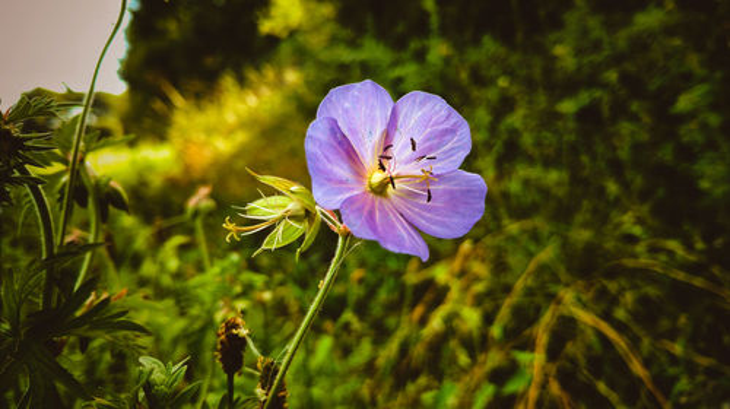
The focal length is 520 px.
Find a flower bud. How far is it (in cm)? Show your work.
Position in the image: (279, 215)
Edges: (224, 225), (316, 209)
Size in pixels = √((316 − 224)² + (225 − 209)²) = 93 px
Real size ≈ 1.8 cm
Distance from the camera = focal length × real size / size in pixels = 520 × 1.8 / 93 = 10.1 cm
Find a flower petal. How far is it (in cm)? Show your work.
Position in the image: (444, 203)
Edges: (399, 211), (485, 196)
Size in pixels = √((485 − 399)² + (211 − 196)²) = 87 px
Real size ≈ 1.8 cm
Distance from the camera = focal length × real size / size in pixels = 520 × 1.8 / 87 = 10.8 cm
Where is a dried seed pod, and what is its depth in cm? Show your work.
Position in the image: (231, 345)
Edges: (229, 374), (232, 317)
Size in pixels = √((232 − 229)² + (374 − 317)²) = 57 px
Real size ≈ 1.2 cm
Distance from the camera = focal length × real size / size in pixels = 520 × 1.2 / 57 = 10.9 cm
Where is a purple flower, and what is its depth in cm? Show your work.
Position in the image: (393, 165)
Edges: (319, 108), (472, 225)
Size in pixels = √((472 − 319)² + (225 − 108)²) = 193 px
Real size ≈ 4.1 cm
Distance from the camera = focal length × real size / size in pixels = 520 × 4.1 / 193 = 11.0 cm
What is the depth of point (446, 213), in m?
0.107
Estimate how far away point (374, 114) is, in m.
0.113
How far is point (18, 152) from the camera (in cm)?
10.1
